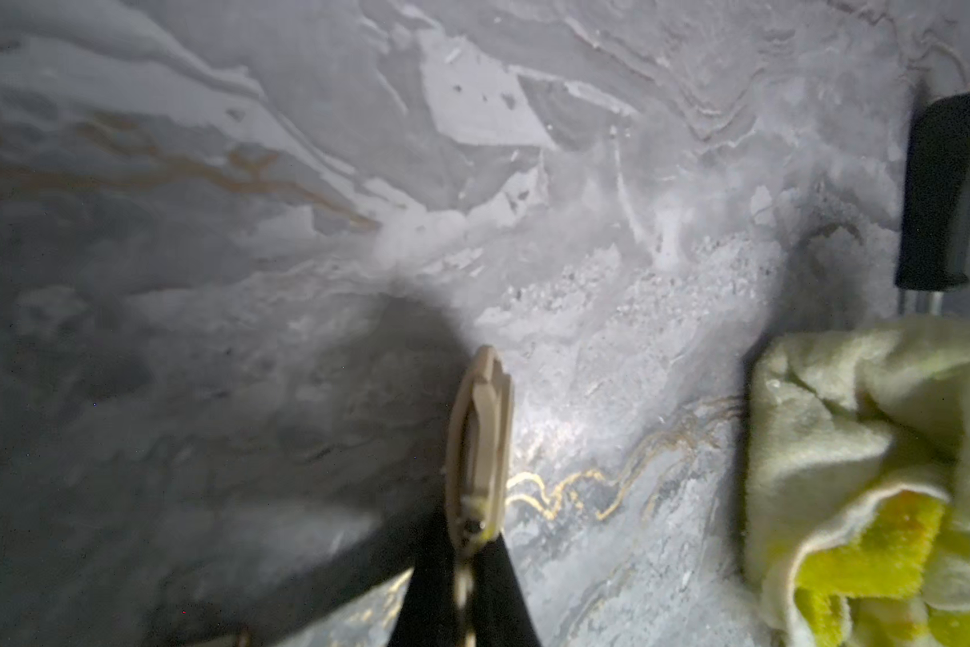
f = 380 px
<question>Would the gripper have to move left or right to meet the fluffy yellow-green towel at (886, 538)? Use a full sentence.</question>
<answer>For alignment with the fluffy yellow-green towel at (886, 538), the direction of travel is right.</answer>
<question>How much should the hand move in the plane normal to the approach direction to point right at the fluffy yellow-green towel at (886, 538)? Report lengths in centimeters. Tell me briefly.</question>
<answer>Move 13.9 cm right and 3.0 cm down.</answer>
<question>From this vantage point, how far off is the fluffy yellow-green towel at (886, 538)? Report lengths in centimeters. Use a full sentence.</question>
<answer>From the viewpoint of this photo, the fluffy yellow-green towel at (886, 538) is 12.8 cm away.</answer>
